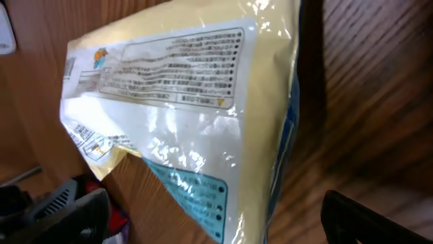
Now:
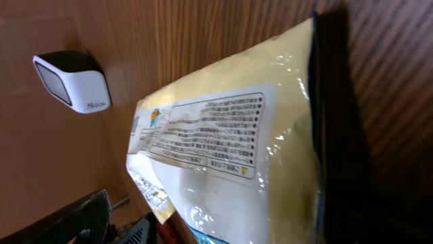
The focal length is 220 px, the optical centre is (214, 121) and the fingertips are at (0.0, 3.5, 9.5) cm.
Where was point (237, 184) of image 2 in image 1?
[211, 116]
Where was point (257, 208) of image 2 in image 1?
[233, 136]
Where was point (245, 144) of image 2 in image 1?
[223, 77]
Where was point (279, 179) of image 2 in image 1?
[257, 106]
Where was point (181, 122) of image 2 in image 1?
[140, 60]
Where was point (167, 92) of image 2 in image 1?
[119, 28]
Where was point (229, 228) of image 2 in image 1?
[200, 159]
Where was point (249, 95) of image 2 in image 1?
[226, 30]
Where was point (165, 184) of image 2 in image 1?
[124, 123]
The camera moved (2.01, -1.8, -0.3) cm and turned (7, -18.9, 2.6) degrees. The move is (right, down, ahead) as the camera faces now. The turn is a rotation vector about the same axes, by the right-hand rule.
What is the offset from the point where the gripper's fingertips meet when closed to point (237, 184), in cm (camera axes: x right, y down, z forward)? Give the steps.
Match in image 1: (211, 116)
Lens distortion: small
With the camera's turn undone = (211, 116) rotated by (-7, 18.9, -2.6) degrees = (287, 142)
Disparity in x = 287 - 237 = 50 px
Pixels from centre = 287 - 214 = 73 px
Depth = (focal length × move right - pixels from centre × move ahead) / disparity = (220 × 2.01 - 73 × (-0.3)) / 50 = (442.2 - (-21.9)) / 50 = 464.1 / 50 = 9.3 cm
Right of the camera = (x - centre x) × depth / focal length = (237 - 214) × 9.3 / 220 = 1.0 cm
Down from the camera = (y - centre y) × depth / focal length = (184 - 121) × 9.3 / 220 = 2.7 cm
From the fingertips = (right, down, depth) - fingertips = (1.0, 2.7, 9.3) - (0.0, 3.5, 9.5) = (1.0, -0.8, -0.2) cm
If I closed now, would that point be between the fingertips? yes
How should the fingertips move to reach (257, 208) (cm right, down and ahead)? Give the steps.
Match in image 1: (233, 136)
Lens distortion: small
With the camera's turn undone = (233, 136) rotated by (-7, 18.9, -2.6) degrees = (314, 163)
Disparity in x = 314 - 257 = 57 px
Pixels from centre = 314 - 214 = 100 px
Depth = (focal length × move right - pixels from centre × move ahead) / disparity = (220 × 2.01 - 100 × (-0.3)) / 57 = (442.2 - (-30)) / 57 = 472.2 / 57 = 8.3 cm
Right of the camera = (x - centre x) × depth / focal length = (257 - 214) × 8.3 / 220 = 1.6 cm
Down from the camera = (y - centre y) × depth / focal length = (208 - 121) × 8.3 / 220 = 3.3 cm
From the fingertips = (right, down, depth) - fingertips = (1.6, 3.3, 8.3) - (0.0, 3.5, 9.5) = (1.6, -0.2, -1.2) cm
If I closed now, would that point be between the fingertips? yes
